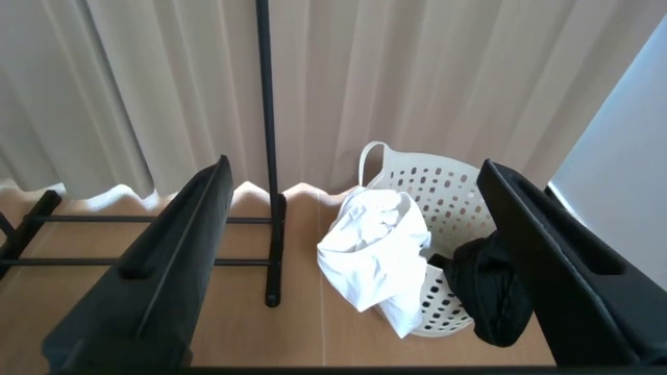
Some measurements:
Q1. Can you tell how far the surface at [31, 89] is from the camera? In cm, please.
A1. 87.8

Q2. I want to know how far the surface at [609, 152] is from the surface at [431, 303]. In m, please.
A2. 0.754

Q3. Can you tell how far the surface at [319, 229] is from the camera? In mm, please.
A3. 1149

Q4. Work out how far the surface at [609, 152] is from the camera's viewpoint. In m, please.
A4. 1.007

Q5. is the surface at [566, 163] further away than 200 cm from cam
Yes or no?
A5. No.

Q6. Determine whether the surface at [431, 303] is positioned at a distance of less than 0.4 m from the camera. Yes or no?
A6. No.

